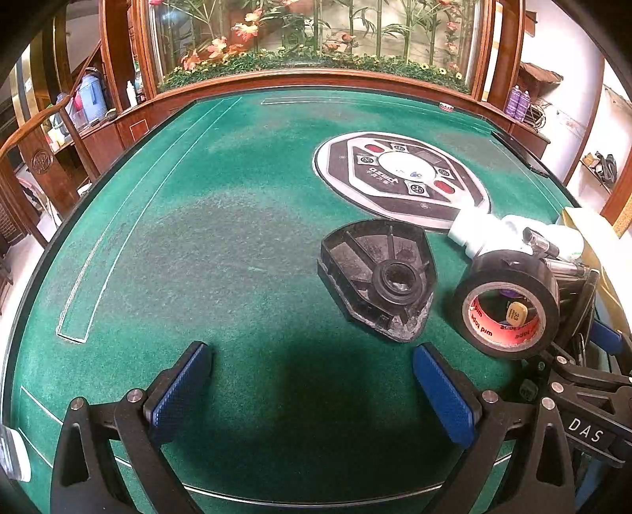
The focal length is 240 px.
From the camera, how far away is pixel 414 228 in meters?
0.128

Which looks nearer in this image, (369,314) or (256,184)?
(369,314)

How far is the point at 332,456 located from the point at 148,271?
15.8 cm

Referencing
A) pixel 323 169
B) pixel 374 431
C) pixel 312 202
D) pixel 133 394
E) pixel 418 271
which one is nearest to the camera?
pixel 133 394

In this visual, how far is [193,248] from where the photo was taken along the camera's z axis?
15.3 cm

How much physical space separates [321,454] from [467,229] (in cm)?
15.3

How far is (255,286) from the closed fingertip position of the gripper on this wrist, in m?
0.042

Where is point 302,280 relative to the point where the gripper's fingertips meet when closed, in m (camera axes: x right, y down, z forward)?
(-0.005, -0.030, 0.007)

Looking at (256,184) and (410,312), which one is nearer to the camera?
(410,312)

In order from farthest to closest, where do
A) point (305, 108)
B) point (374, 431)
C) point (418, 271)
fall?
point (305, 108), point (418, 271), point (374, 431)

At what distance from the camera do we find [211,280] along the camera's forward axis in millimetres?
137

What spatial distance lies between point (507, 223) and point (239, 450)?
0.721 feet

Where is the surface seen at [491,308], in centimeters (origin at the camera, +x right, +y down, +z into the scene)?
(11.0, 2.2, 11.8)

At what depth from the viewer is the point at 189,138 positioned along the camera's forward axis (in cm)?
28.6

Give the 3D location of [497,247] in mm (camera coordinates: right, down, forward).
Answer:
(115, -16, 117)

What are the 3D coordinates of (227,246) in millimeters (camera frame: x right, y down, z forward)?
(-56, -17, 153)

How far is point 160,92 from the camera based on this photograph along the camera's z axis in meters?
0.834

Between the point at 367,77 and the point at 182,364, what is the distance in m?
1.284

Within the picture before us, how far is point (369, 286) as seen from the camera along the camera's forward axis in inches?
4.33

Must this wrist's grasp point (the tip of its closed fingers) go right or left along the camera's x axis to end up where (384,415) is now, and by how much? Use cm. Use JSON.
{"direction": "right", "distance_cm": 3.3}

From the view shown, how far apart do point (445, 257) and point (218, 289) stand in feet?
0.488

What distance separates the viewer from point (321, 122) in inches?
11.64

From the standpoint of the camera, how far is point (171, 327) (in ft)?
0.387

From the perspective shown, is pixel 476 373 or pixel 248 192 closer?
pixel 476 373

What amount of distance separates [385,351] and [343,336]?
0.023m

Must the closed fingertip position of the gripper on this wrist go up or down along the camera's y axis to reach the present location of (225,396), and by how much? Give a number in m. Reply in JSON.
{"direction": "down", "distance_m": 0.023}

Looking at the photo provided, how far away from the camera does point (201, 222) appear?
169 millimetres
